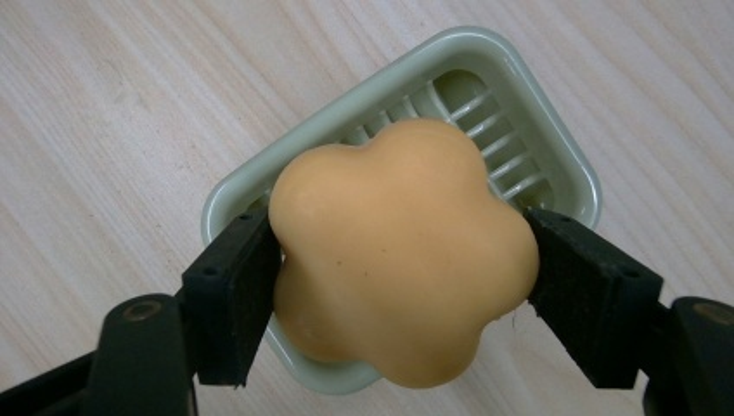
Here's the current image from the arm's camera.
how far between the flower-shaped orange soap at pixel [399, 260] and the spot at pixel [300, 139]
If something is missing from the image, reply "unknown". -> 66 mm
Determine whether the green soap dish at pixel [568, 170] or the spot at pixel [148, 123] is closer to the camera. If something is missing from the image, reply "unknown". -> the green soap dish at pixel [568, 170]
